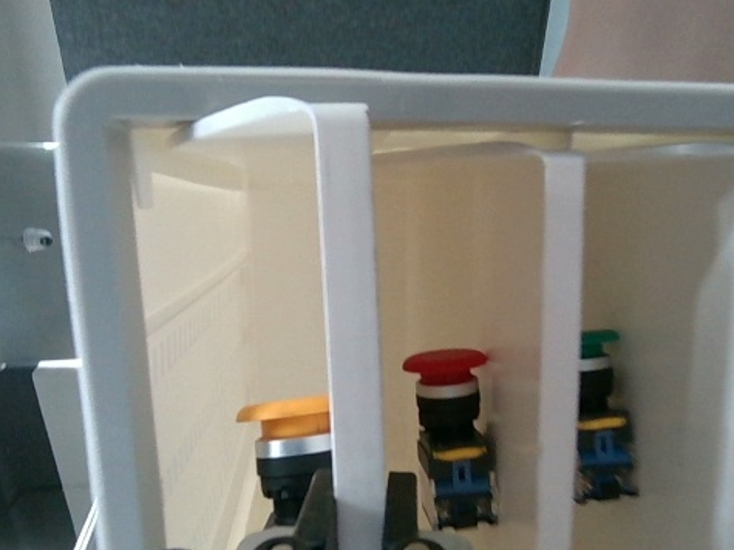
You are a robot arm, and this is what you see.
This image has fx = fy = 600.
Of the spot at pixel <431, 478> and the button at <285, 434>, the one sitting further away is the spot at pixel <431, 478>.
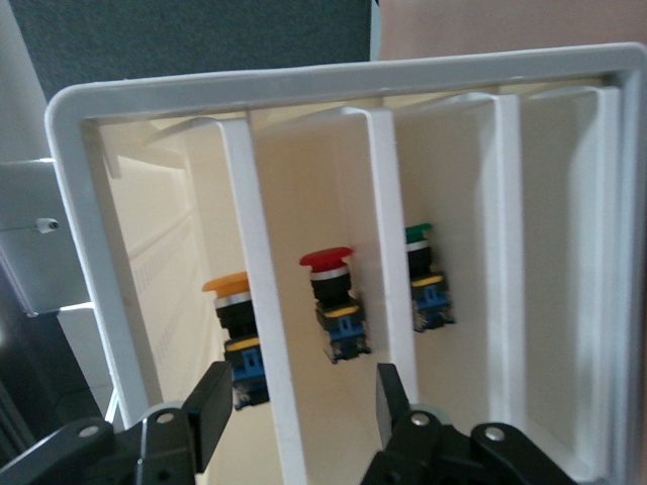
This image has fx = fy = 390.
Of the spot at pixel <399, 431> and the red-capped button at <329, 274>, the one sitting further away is the red-capped button at <329, 274>.
